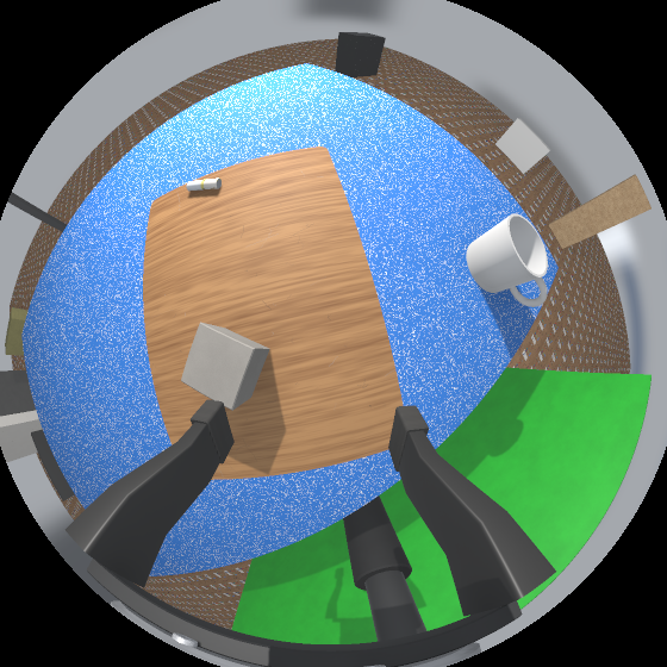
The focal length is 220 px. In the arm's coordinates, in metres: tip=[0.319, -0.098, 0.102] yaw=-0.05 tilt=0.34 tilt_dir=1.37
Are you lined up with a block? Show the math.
Block: at (224, 365)
Where the gripper would land: (313, 386)
Offset right in the picture ~ -0.066 m
Offset up in the picture ~ 0.022 m
Picture right, in the arm's axes = (cos(yaw), sin(yaw)) = (cos(-0.05), sin(-0.05)) = (0.999, -0.050)
Picture up, in the arm's axes = (-sin(yaw), cos(yaw)) = (0.050, 0.999)
Move = offset right * picture right + offset up * picture up = -0.066 * (0.999, -0.050) + 0.022 * (0.050, 0.999) = (-0.065, 0.025) m
New position = tip + move = (0.319, -0.098) + (-0.065, 0.025) = (0.254, -0.073) m
Length of the move = sqrt((-0.065)**2 + 0.025**2) = 0.070 m
Lined up (within 0.02 m)? 0.070 >= 0.02, so no
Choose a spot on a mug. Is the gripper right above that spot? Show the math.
Mug: at (504, 262)
Where the gripper would land: (313, 386)
Offset right in the picture ~ 0.189 m
Offset up in the picture ~ 0.122 m
Picture right, in the arm's axes = (cos(yaw), sin(yaw)) = (cos(-0.05), sin(-0.05)) = (0.999, -0.050)
Picture up, in the arm's axes = (-sin(yaw), cos(yaw)) = (0.050, 0.999)
Move = offset right * picture right + offset up * picture up = 0.189 * (0.999, -0.050) + 0.122 * (0.050, 0.999) = (0.195, 0.112) m
New position = tip + move = (0.319, -0.098) + (0.195, 0.112) = (0.514, 0.014) m
Length of the move = sqrt(0.195**2 + 0.112**2) = 0.225 m
Lined up (within 0.02 m)? 0.225 >= 0.02, so no
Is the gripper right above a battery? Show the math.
Battery: at (204, 185)
Where the gripper would land: (313, 386)
Offset right in the picture ~ -0.149 m
Offset up in the picture ~ 0.237 m
Picture right, in the arm's axes = (cos(yaw), sin(yaw)) = (cos(-0.05), sin(-0.05)) = (0.999, -0.050)
Picture up, in the arm's axes = (-sin(yaw), cos(yaw)) = (0.050, 0.999)
Move = offset right * picture right + offset up * picture up = -0.149 * (0.999, -0.050) + 0.237 * (0.050, 0.999) = (-0.137, 0.244) m
New position = tip + move = (0.319, -0.098) + (-0.137, 0.244) = (0.182, 0.146) m
Length of the move = sqrt((-0.137)**2 + 0.244**2) = 0.280 m
Lined up (within 0.02 m)? 0.280 >= 0.02, so no
